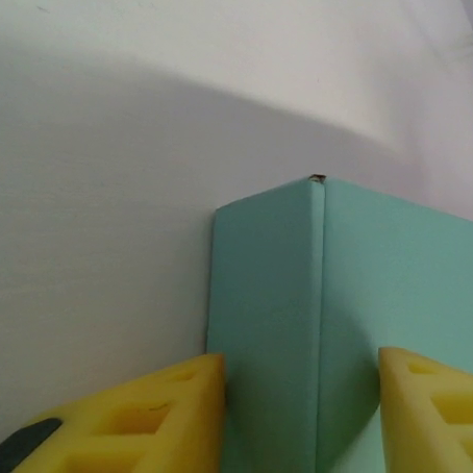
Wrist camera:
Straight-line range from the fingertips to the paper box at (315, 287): 0.025 m.
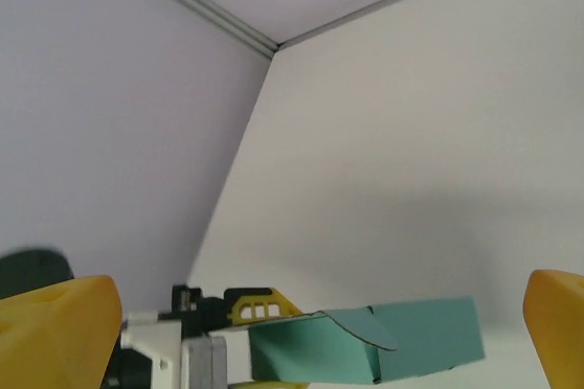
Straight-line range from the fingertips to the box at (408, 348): 0.174 m.
